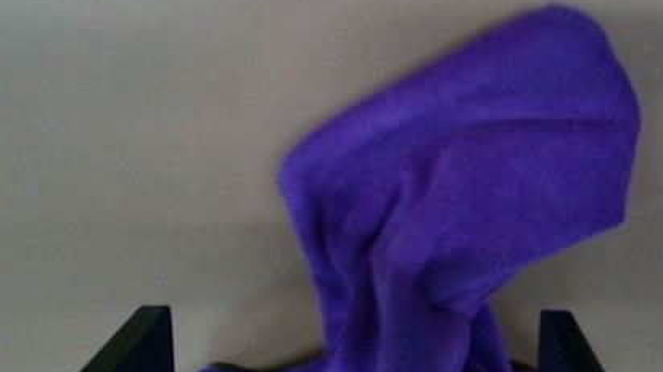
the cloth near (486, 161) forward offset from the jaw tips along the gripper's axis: 26 mm
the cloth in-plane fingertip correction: 36 mm to the right and 37 mm up
